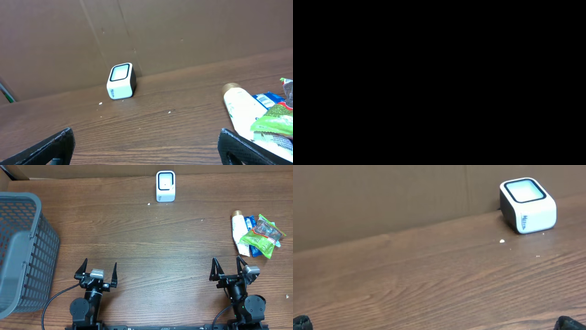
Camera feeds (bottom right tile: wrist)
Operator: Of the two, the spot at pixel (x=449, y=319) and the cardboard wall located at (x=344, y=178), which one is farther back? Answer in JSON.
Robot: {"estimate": "cardboard wall located at (x=344, y=178)"}
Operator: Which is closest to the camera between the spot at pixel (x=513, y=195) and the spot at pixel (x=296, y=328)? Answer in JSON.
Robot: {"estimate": "spot at pixel (x=296, y=328)"}
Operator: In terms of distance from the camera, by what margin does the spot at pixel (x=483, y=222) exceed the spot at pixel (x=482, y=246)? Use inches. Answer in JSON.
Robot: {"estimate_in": 3.8}
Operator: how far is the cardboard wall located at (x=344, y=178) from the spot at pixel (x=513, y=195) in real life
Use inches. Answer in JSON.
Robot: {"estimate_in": 16.2}
